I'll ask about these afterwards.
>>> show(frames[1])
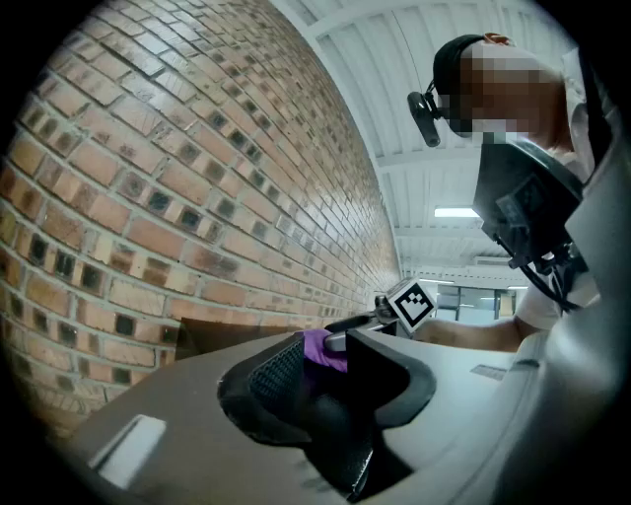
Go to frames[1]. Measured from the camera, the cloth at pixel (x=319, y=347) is 9 inches away.
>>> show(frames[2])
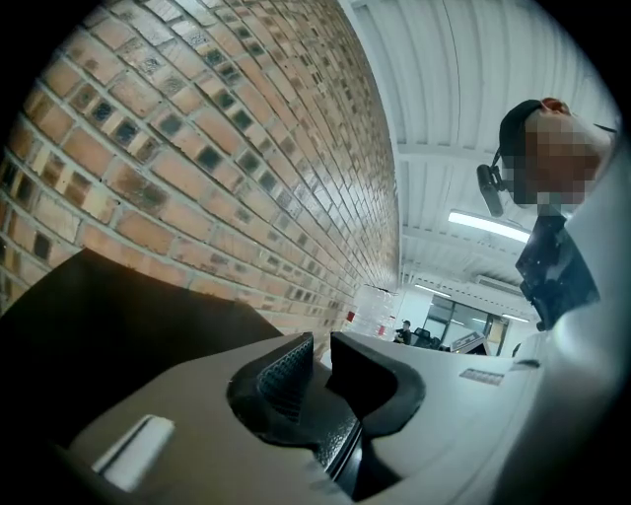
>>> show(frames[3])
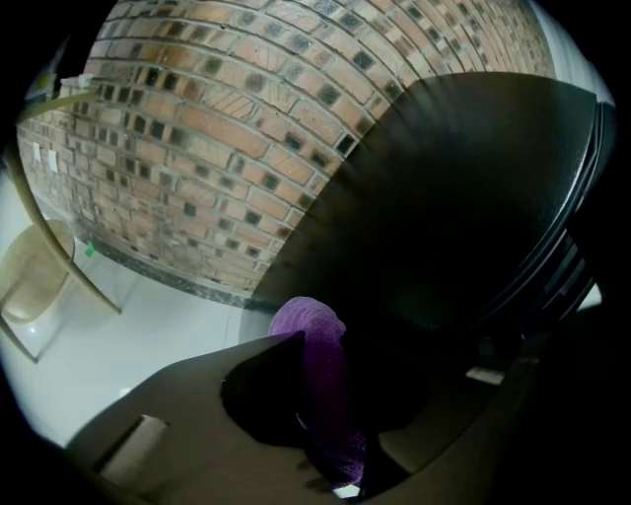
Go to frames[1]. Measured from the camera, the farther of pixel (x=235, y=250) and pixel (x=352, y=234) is pixel (x=352, y=234).
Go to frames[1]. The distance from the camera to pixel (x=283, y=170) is 18 inches.
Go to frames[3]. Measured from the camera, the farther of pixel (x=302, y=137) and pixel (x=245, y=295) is pixel (x=245, y=295).
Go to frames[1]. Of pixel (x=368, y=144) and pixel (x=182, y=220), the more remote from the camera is pixel (x=368, y=144).
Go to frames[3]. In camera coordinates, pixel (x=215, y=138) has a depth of 10 inches.
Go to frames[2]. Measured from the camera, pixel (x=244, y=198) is 13 inches away.
